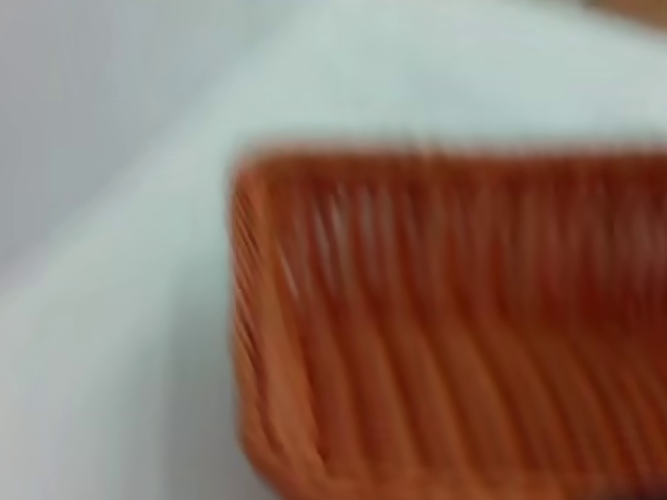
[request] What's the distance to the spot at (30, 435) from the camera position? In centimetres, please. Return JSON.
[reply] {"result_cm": 47.9}
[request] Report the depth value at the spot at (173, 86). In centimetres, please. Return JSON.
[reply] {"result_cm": 67.1}
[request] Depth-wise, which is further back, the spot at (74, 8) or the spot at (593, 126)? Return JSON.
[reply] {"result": "spot at (593, 126)"}
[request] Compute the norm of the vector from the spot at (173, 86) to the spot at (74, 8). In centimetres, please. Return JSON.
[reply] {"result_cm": 13.6}
